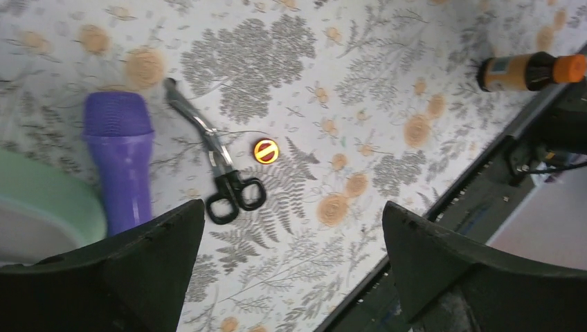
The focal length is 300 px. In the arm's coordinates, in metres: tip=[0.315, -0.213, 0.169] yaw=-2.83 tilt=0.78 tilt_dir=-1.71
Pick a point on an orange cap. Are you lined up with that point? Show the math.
Orange cap: at (571, 63)
Spot straight below the gripper: (229, 161)
Gap right in the picture ~ 0.340 m
Gap up in the picture ~ 0.100 m
Picture right, in the arm's axes = (cos(yaw), sin(yaw)) = (cos(-2.83), sin(-2.83)) = (-0.952, -0.307)
Picture up, in the arm's axes = (-sin(yaw), cos(yaw)) = (0.307, -0.952)
Move = gap right * picture right + gap up * picture up = 0.340 * (-0.952, -0.307) + 0.100 * (0.307, -0.952) = (-0.293, -0.200) m
Goal = tip + move = (0.315, -0.213) + (-0.293, -0.200) = (0.022, -0.413) m
Length of the move = sqrt((-0.293)**2 + (-0.200)**2) = 0.355 m
Lined up (within 0.02 m)? 0.355 >= 0.02, so no
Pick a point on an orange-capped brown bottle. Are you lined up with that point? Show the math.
Orange-capped brown bottle: at (518, 72)
Spot straight below the gripper: (229, 161)
Gap right in the picture ~ 0.331 m
Gap up in the picture ~ 0.095 m
Picture right, in the arm's axes = (cos(yaw), sin(yaw)) = (cos(-2.83), sin(-2.83)) = (-0.952, -0.307)
Picture up, in the arm's axes = (-sin(yaw), cos(yaw)) = (0.307, -0.952)
Move = gap right * picture right + gap up * picture up = 0.331 * (-0.952, -0.307) + 0.095 * (0.307, -0.952) = (-0.286, -0.192) m
Goal = tip + move = (0.315, -0.213) + (-0.286, -0.192) = (0.029, -0.405) m
Length of the move = sqrt((-0.286)**2 + (-0.192)**2) = 0.344 m
Lined up (within 0.02 m)? 0.344 >= 0.02, so no
